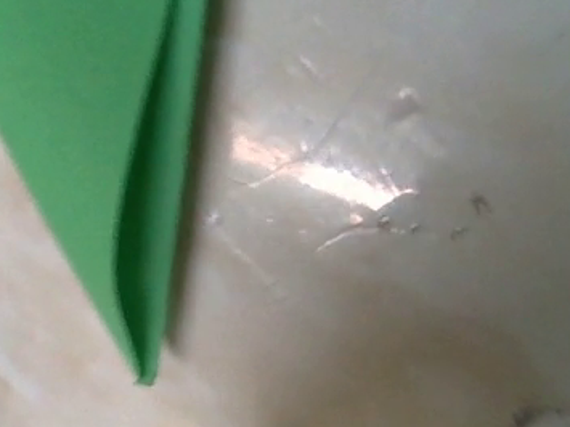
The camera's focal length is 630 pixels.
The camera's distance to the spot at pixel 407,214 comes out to 71 mm.
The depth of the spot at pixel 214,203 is 83 mm.
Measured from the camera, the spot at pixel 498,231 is 67 mm away.
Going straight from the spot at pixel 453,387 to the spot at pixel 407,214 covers 22 mm.
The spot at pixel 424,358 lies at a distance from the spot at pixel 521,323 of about 12 mm.
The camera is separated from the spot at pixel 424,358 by 76 mm.
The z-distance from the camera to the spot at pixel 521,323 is 69 mm.
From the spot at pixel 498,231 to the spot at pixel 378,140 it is 15 mm.
